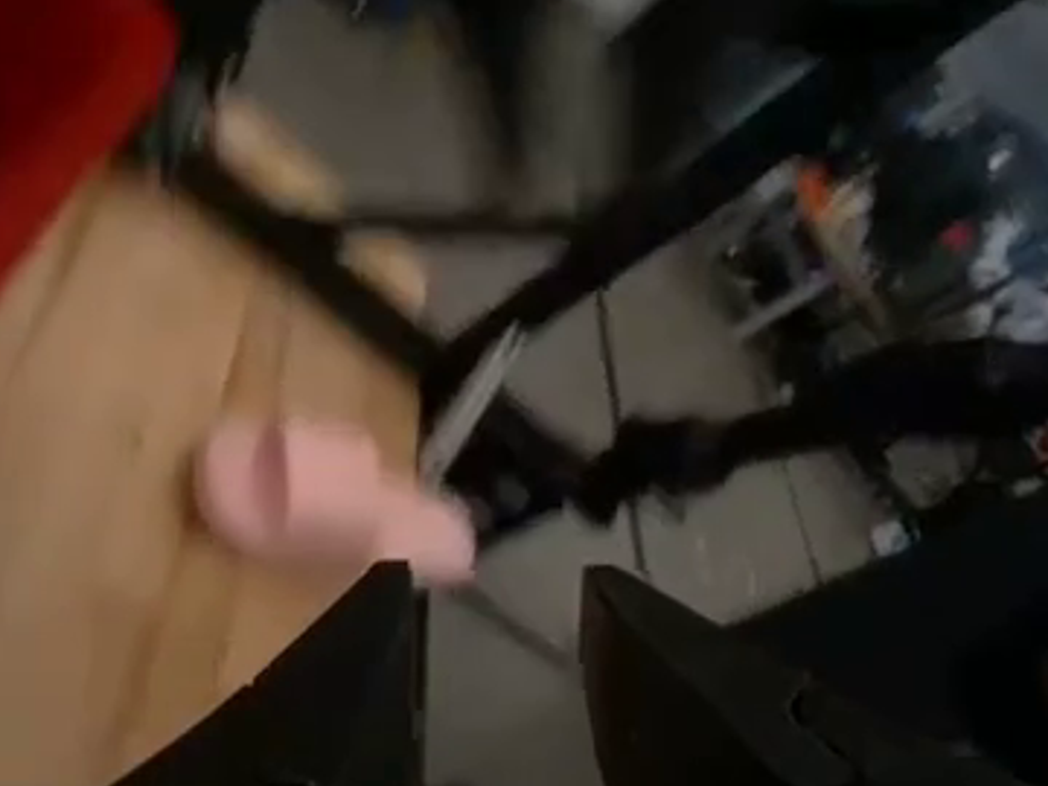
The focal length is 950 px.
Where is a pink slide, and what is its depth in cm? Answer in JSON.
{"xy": [301, 499], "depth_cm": 60.6}
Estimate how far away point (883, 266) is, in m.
5.450
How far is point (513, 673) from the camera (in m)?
2.406
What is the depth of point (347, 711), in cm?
6.9
